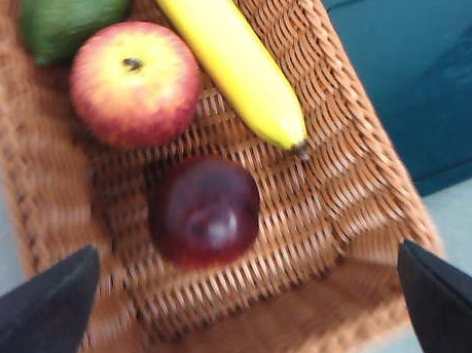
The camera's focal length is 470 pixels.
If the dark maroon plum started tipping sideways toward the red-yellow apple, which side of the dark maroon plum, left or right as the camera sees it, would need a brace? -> Left.
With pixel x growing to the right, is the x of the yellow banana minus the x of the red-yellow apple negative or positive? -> Positive.
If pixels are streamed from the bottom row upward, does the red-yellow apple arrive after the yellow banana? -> No.
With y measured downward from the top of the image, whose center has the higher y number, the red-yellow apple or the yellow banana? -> The red-yellow apple.
